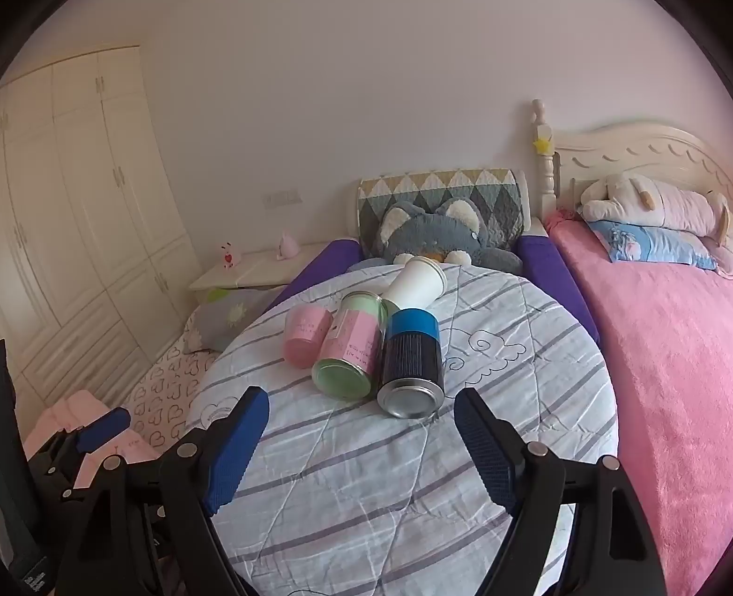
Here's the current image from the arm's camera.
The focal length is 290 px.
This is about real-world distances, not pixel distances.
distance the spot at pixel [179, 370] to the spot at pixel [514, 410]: 140.8 cm
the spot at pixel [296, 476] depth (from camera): 23.6 cm
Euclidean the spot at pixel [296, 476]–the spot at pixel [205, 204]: 193.1 cm
